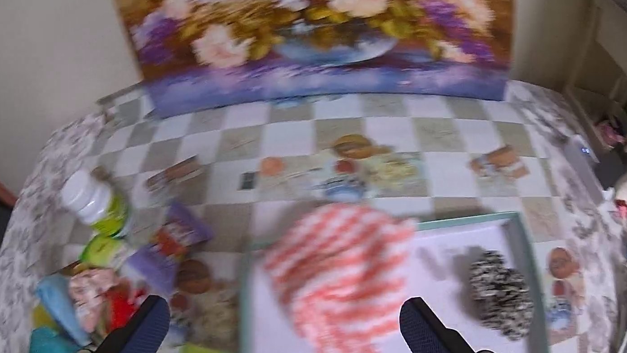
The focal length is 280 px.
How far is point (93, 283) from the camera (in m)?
0.266
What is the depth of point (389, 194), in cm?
28.6
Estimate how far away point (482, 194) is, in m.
0.261
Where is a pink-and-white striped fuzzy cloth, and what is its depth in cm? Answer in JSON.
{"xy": [338, 282], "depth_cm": 22.4}
